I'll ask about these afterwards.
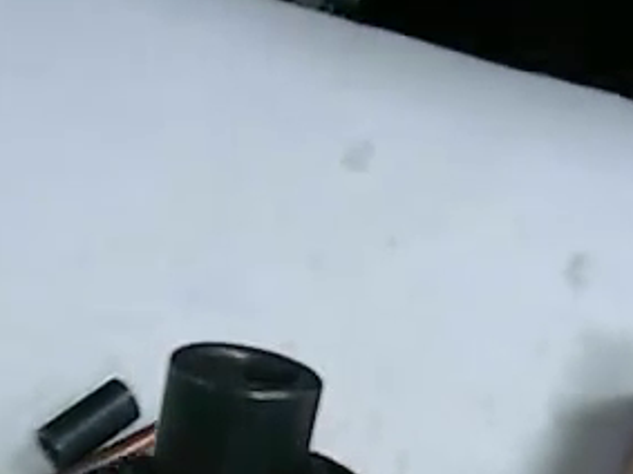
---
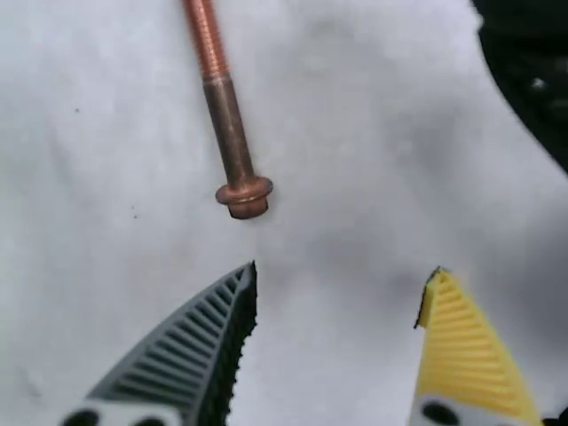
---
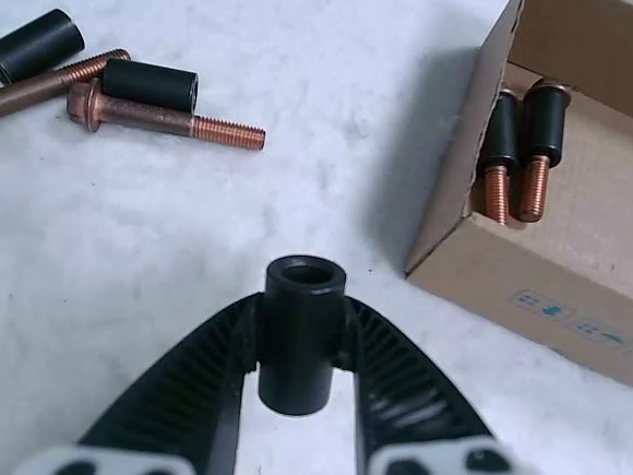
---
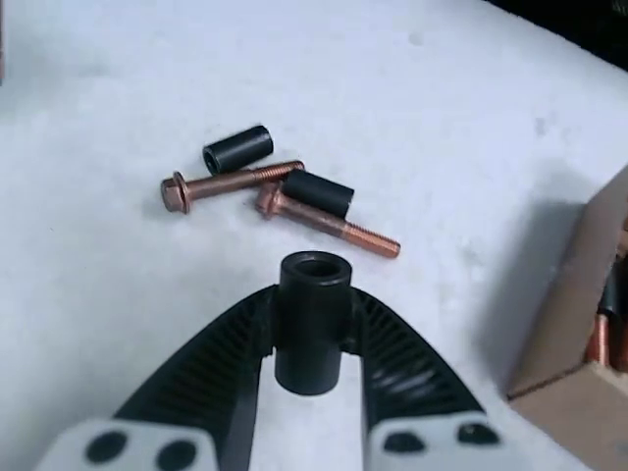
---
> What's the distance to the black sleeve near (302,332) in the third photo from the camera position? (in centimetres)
11.8 centimetres
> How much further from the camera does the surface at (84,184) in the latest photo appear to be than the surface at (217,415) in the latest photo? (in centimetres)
12.1 centimetres
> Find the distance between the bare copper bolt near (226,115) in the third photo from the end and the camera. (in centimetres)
13.0 centimetres
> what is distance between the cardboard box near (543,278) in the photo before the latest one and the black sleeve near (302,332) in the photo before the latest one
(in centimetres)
7.9 centimetres
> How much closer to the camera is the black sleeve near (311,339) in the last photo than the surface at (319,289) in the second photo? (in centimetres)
6.0 centimetres
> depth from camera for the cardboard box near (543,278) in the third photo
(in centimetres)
14.8 centimetres
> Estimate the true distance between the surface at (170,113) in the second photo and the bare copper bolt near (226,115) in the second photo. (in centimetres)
2.2 centimetres
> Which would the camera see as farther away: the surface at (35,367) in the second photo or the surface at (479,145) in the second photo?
the surface at (35,367) in the second photo
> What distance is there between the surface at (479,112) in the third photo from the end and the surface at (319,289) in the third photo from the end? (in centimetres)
9.5 centimetres
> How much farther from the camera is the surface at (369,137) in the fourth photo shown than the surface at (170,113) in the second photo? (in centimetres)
12.6 centimetres
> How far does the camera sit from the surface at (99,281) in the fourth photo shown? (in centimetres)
18.0 centimetres
